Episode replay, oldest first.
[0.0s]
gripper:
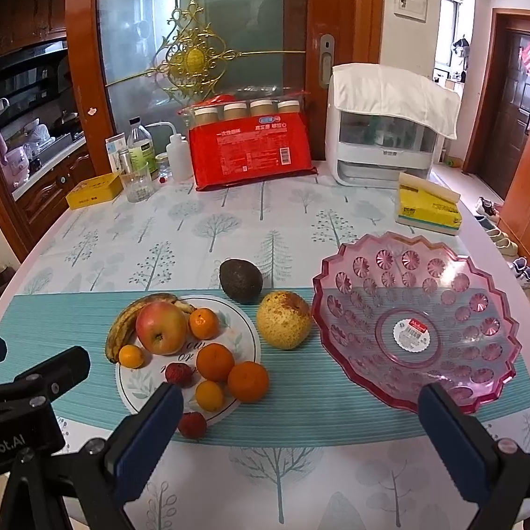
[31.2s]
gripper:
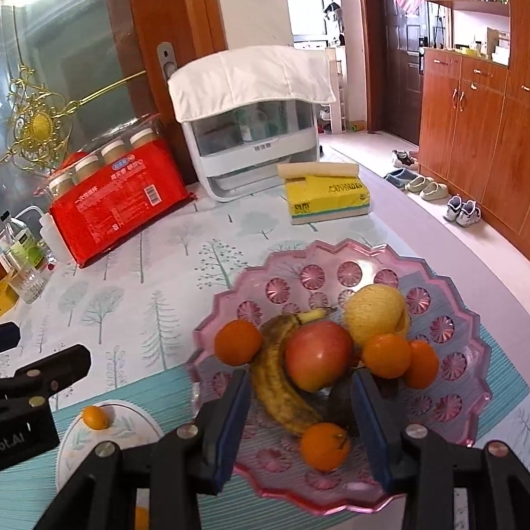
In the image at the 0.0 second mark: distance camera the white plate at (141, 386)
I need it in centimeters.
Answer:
Maybe 31.2 cm.
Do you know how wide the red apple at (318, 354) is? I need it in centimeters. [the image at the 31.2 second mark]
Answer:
I'd estimate 6.7 cm.
